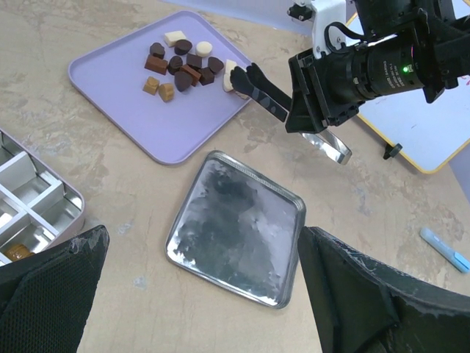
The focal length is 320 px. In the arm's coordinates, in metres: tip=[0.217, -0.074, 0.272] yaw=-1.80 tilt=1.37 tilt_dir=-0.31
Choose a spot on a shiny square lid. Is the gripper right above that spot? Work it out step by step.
Shiny square lid: pixel (234, 229)
Where the gripper would land: (132, 307)
Offset right in the picture ≈ 0.126 m
Offset up in the picture ≈ 0.112 m
Picture right, in the arm's axes = (cos(yaw), sin(yaw)) = (cos(-1.80), sin(-1.80)) = (-0.227, -0.974)
Picture up, in the arm's axes = (-sin(yaw), cos(yaw)) = (0.974, -0.227)
Move = offset right × picture right + offset up × picture up = 0.126 × (-0.227, -0.974) + 0.112 × (0.974, -0.227) = (0.080, -0.148) m
Goal = tip + move = (0.217, -0.074) + (0.080, -0.148) = (0.297, -0.222) m
Distance to move = √(0.080² + (-0.148)²) = 0.168 m
Lined up (within 0.02 m)? 0.168 ≥ 0.02, so no
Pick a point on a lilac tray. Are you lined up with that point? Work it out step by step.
Lilac tray: pixel (124, 96)
Where the gripper would land: (132, 307)
Offset right in the picture ≈ -0.058 m
Offset up in the picture ≈ 0.294 m
Picture right, in the arm's axes = (cos(yaw), sin(yaw)) = (cos(-1.80), sin(-1.80)) = (-0.227, -0.974)
Picture up, in the arm's axes = (-sin(yaw), cos(yaw)) = (0.974, -0.227)
Move = offset right × picture right + offset up × picture up = -0.058 × (-0.227, -0.974) + 0.294 × (0.974, -0.227) = (0.300, -0.010) m
Goal = tip + move = (0.217, -0.074) + (0.300, -0.010) = (0.517, -0.084) m
Distance to move = √(0.300² + (-0.010)²) = 0.300 m
Lined up (within 0.02 m)? 0.300 ≥ 0.02, so no
